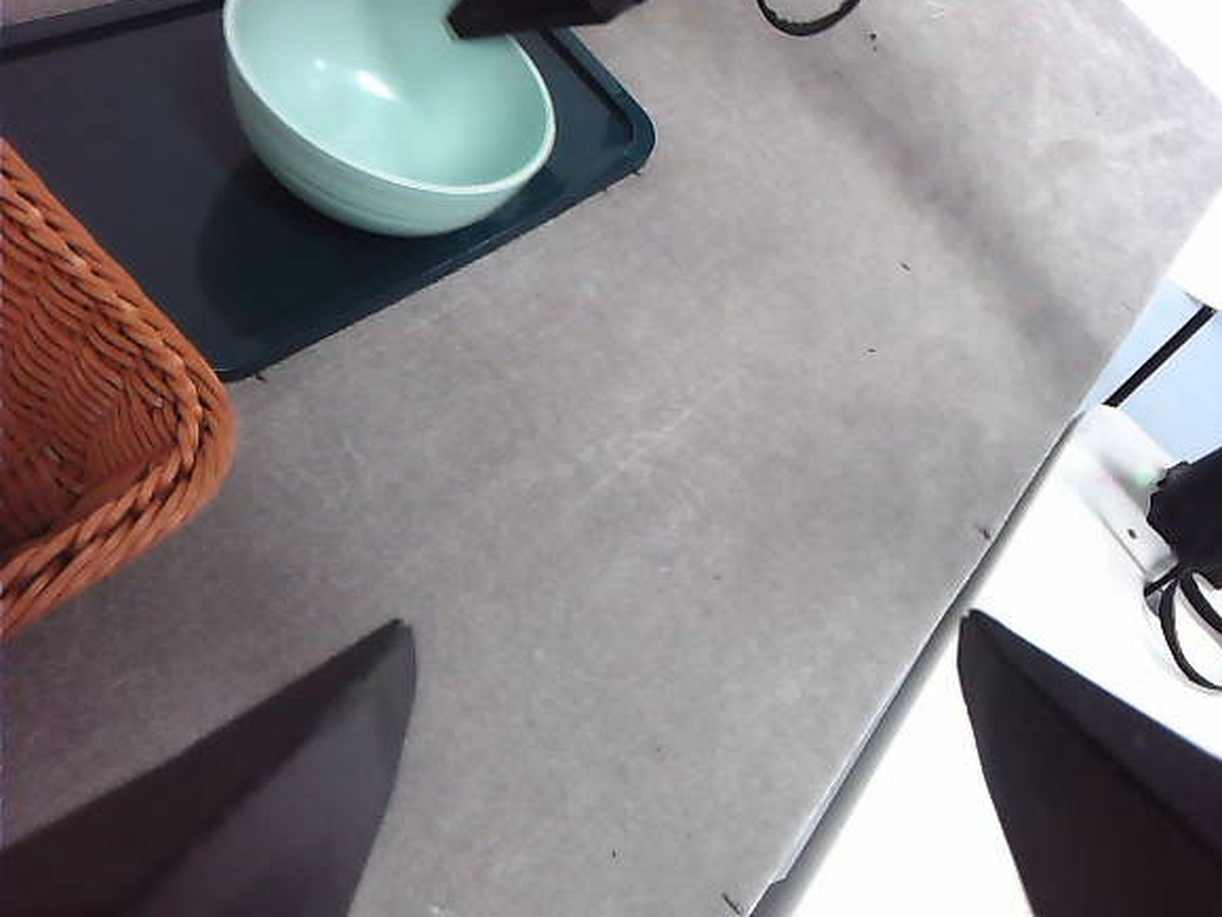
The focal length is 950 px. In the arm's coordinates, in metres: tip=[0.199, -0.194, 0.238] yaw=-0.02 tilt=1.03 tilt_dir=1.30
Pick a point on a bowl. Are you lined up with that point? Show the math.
Bowl: at (405, 127)
Spot straight below the gripper: (418, 905)
Error right in the picture ~ -0.057 m
Error up in the picture ~ 0.299 m
Picture right, in the arm's axes = (cos(yaw), sin(yaw)) = (cos(-0.02), sin(-0.02)) = (1.000, -0.020)
Picture up, in the arm's axes = (-sin(yaw), cos(yaw)) = (0.020, 1.000)
Move = error right * picture right + error up * picture up = -0.057 * (1.000, -0.020) + 0.299 * (0.020, 1.000) = (-0.051, 0.300) m
New position = tip + move = (0.199, -0.194) + (-0.051, 0.300) = (0.148, 0.106) m
Distance to move = sqrt((-0.051)**2 + 0.300**2) = 0.304 m
Lined up (within 0.02 m)? 0.304 >= 0.02, so no
